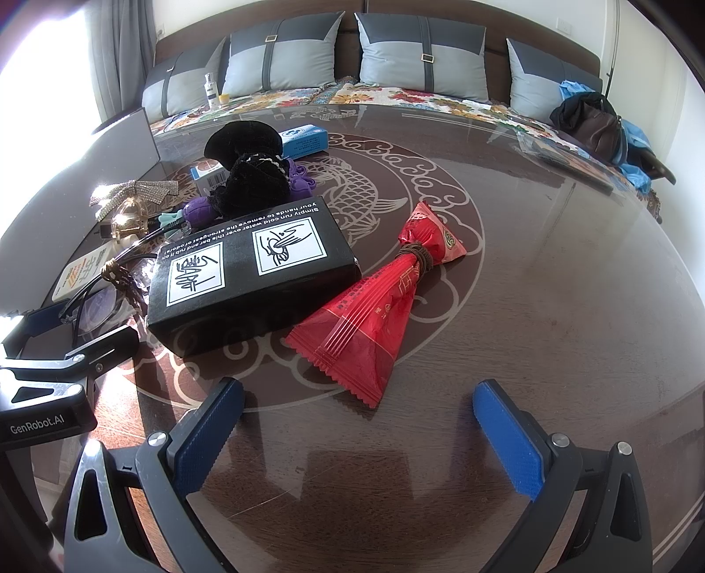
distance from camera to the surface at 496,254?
The camera is 16.6 cm from the surface at 496,254.

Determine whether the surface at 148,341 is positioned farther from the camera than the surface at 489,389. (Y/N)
Y

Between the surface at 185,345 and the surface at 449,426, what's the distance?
Looks like 12.9 cm.

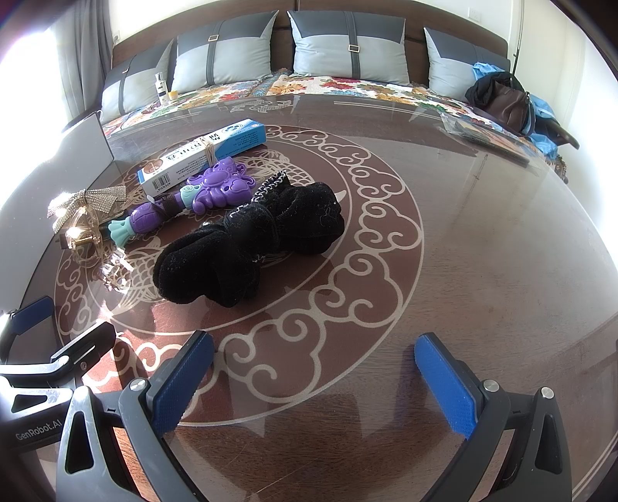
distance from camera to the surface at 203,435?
The camera is 8.3 cm from the surface at 203,435.

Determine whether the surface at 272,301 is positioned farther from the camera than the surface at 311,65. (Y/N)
N

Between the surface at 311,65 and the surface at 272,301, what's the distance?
Looks like 114.2 cm.

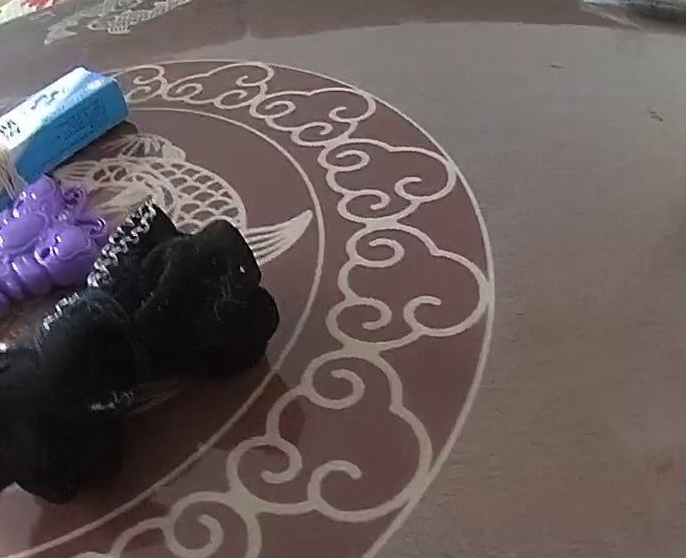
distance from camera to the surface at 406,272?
The camera is 19.5 cm from the surface at 406,272.

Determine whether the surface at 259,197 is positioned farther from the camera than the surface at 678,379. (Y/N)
Y

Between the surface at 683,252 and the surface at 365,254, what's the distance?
Looks like 11.4 cm.

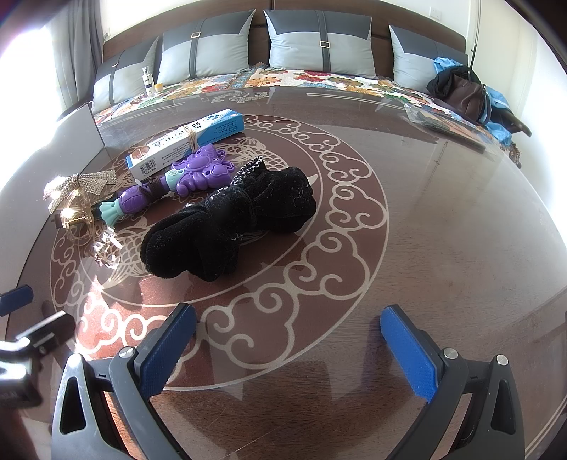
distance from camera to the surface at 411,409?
The camera is 7.7 cm from the surface at 411,409.

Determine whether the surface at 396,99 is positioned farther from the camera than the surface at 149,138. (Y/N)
Y

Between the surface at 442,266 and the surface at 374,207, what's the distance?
Looks like 7.2 cm.

